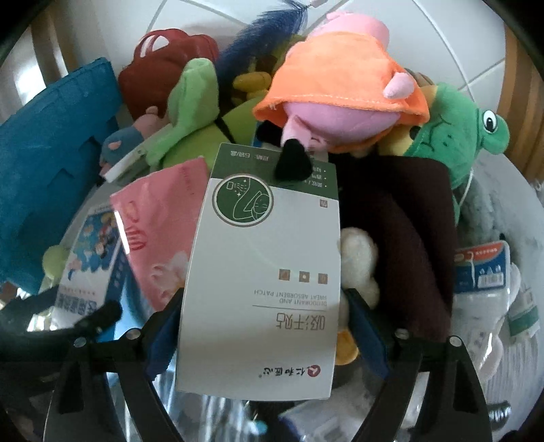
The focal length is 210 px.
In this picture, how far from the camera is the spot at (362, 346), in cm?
7.9 centimeters

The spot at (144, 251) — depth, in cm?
13.0 centimeters

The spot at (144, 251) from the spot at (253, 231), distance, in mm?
86 millimeters

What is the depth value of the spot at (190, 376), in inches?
2.8 inches

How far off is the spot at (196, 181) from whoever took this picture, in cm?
13.3 centimeters

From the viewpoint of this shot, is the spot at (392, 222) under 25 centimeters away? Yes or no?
yes

